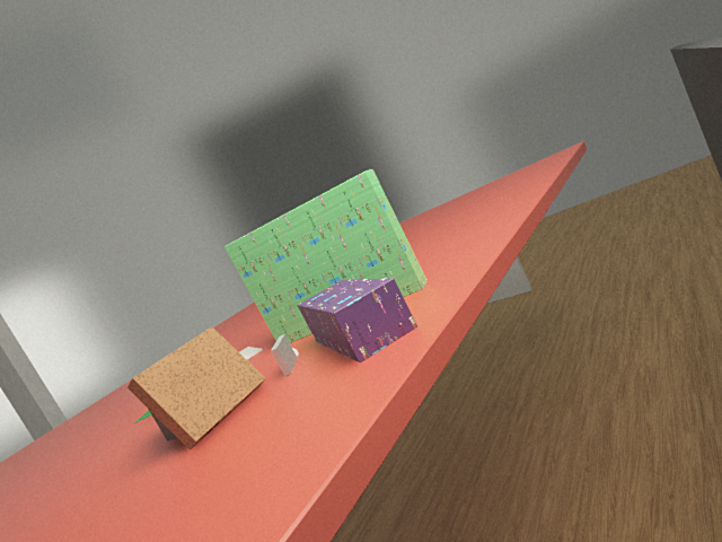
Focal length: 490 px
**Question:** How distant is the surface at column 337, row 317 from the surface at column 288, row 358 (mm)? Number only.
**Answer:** 146

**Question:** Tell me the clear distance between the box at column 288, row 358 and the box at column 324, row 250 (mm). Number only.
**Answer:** 102

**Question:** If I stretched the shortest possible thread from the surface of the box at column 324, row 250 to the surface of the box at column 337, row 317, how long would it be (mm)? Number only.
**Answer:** 8

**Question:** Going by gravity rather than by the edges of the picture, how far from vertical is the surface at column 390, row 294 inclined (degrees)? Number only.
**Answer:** 0

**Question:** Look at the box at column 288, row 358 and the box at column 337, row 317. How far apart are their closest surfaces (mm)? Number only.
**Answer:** 37

